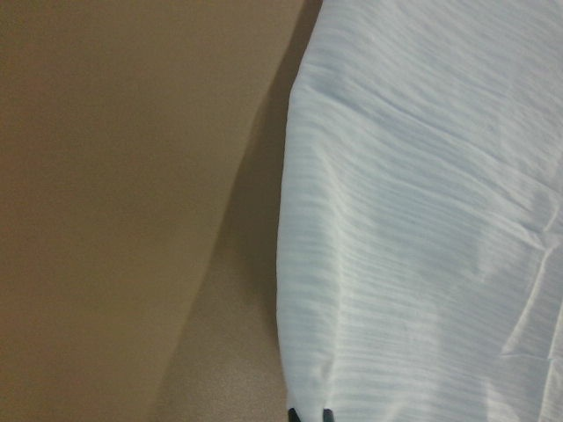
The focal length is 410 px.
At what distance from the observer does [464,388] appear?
0.220m

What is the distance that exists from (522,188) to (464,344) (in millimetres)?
88

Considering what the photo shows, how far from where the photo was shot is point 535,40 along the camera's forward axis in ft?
0.682

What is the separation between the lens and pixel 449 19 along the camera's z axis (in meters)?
0.196

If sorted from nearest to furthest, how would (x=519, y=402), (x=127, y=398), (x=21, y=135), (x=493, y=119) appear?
(x=21, y=135)
(x=127, y=398)
(x=493, y=119)
(x=519, y=402)

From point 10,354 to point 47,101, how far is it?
10.6 cm

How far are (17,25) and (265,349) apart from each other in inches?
6.73

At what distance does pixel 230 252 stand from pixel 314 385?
0.067 meters

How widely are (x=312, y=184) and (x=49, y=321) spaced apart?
126 mm

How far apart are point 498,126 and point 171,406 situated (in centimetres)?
21.0

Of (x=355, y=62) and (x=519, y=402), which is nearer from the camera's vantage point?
(x=355, y=62)

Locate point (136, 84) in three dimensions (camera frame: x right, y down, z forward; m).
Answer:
(-0.060, -0.053, 0.169)

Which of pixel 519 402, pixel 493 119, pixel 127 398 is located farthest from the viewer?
pixel 519 402

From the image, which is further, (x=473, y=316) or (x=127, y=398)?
(x=473, y=316)

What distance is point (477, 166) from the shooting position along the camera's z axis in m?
0.208

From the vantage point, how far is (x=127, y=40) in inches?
6.54

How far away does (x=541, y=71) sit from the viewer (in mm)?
211

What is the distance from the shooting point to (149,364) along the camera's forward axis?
0.601ft

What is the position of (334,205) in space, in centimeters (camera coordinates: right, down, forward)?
(2.4, -0.4, 18.3)

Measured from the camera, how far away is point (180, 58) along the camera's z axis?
171 millimetres

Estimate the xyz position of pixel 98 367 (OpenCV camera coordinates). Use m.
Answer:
(-0.080, 0.067, 0.178)

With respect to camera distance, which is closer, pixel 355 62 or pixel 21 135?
pixel 21 135

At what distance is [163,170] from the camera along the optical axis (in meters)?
0.175
